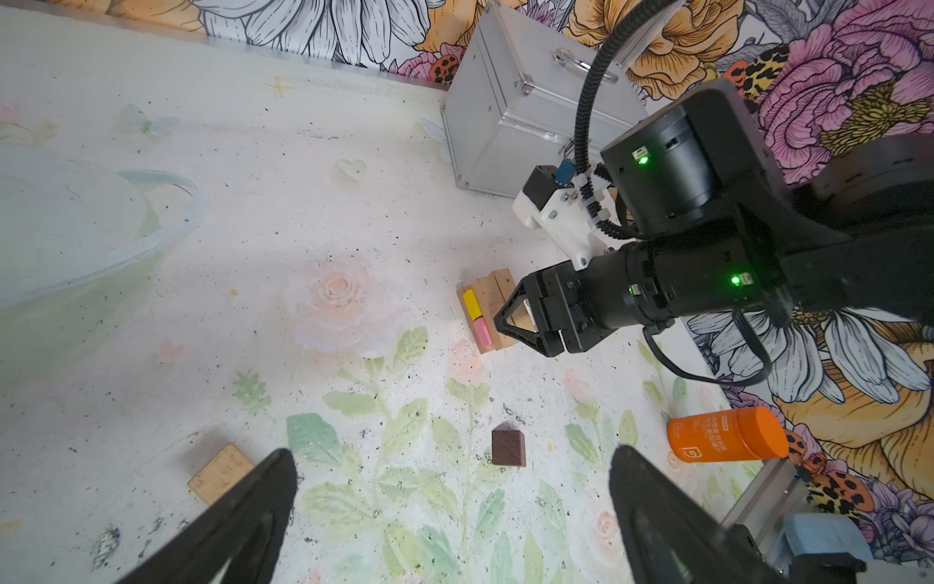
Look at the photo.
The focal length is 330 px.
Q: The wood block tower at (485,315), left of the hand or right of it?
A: right
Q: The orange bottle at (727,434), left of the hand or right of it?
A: right
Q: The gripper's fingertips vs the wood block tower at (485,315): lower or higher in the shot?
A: lower
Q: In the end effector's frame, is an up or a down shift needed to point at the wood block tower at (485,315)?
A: down
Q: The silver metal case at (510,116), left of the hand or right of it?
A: right
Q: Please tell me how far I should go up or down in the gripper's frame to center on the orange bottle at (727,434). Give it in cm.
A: 23.5 centimeters down
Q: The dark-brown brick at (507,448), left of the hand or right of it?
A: right
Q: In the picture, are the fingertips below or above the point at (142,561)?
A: above
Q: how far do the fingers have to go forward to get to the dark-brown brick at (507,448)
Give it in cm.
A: 16.0 centimeters
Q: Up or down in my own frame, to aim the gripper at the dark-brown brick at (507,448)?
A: down
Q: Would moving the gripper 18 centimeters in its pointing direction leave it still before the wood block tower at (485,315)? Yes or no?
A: yes
